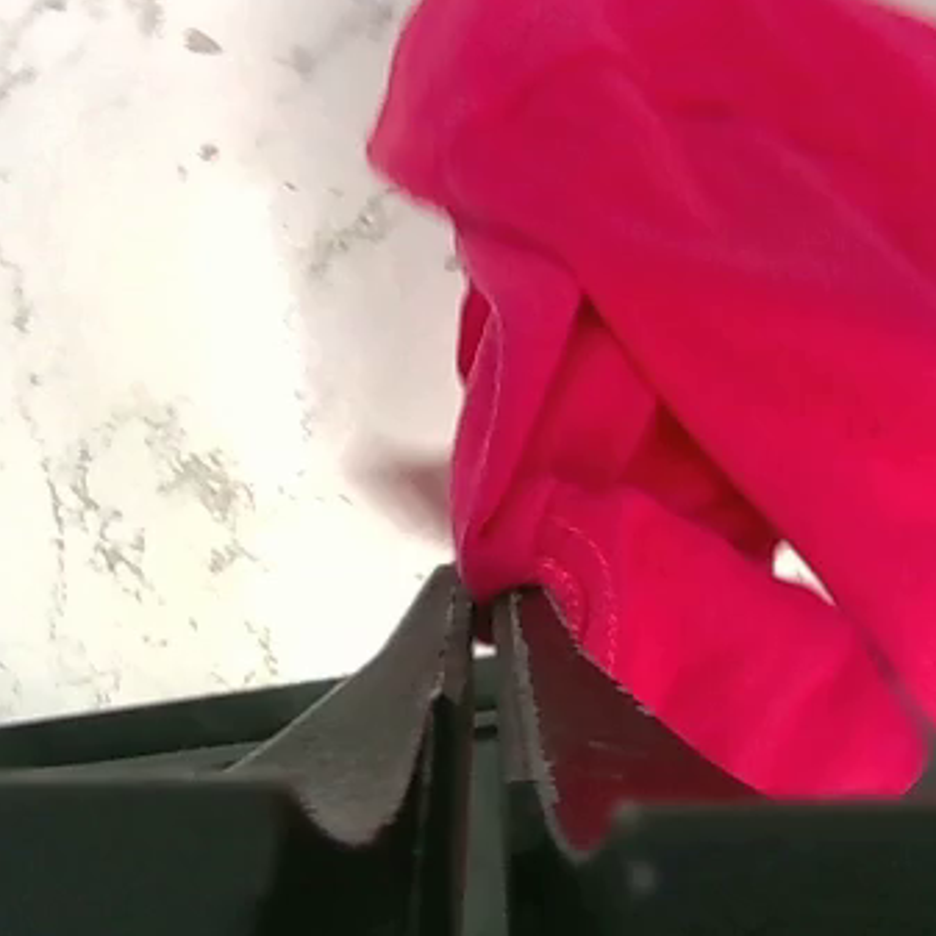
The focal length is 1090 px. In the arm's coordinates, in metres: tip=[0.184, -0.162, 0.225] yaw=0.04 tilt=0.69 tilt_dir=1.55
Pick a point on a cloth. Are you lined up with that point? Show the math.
Cloth: pixel (917, 179)
Going straight down, the gripper lands at: (459, 384)
Offset right in the image ≈ 0.133 m
Offset up in the image ≈ 0.065 m
Image right, in the arm's axes = (cos(yaw), sin(yaw)) = (cos(0.04), sin(0.04)) = (0.999, 0.040)
Image up, in the arm's axes = (-sin(yaw), cos(yaw)) = (-0.040, 0.999)
Move = offset right × image right + offset up × image up = 0.133 × (0.999, 0.040) + 0.065 × (-0.040, 0.999) = (0.130, 0.070) m
Target = tip + move = (0.184, -0.162) + (0.130, 0.070) = (0.314, -0.092) m
Distance to move = √(0.130² + 0.070²) = 0.148 m
Lined up (within 0.02 m)? 0.148 ≥ 0.02, so no
